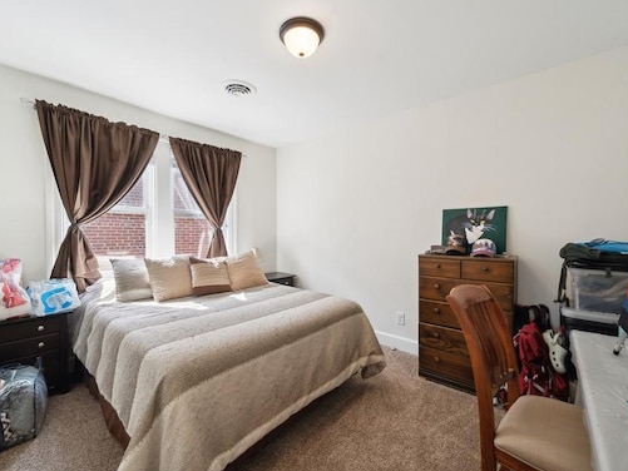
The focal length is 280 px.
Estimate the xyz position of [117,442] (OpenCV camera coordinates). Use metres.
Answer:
(-1.19, 1.26, 1.70)

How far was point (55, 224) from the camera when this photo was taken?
247 centimetres

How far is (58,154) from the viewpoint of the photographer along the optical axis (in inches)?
94.1

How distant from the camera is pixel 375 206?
3.12m

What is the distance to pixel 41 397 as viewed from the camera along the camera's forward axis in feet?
5.96

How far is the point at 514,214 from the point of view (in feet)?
7.50

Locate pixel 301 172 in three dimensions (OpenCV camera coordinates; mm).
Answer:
(-166, -888, 3872)

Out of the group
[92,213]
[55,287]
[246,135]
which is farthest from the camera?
[246,135]

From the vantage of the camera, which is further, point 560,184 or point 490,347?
point 560,184

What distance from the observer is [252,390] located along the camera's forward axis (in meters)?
1.48

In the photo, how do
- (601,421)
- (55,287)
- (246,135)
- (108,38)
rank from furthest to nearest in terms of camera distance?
1. (246,135)
2. (55,287)
3. (108,38)
4. (601,421)

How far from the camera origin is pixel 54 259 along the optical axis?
247cm

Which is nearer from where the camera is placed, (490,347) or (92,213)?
(490,347)

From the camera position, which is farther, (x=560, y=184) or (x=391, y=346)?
(x=391, y=346)

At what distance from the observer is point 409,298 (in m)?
2.89

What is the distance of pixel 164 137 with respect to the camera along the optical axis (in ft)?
10.1

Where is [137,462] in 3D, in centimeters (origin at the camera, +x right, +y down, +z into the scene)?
(-74, 96, 118)

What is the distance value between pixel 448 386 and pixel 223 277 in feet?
7.26

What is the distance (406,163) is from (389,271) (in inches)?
46.2

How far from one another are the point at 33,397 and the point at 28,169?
1.78 meters

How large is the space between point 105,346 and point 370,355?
1826 millimetres

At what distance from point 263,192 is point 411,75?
249cm

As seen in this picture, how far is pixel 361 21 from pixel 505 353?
2.02m
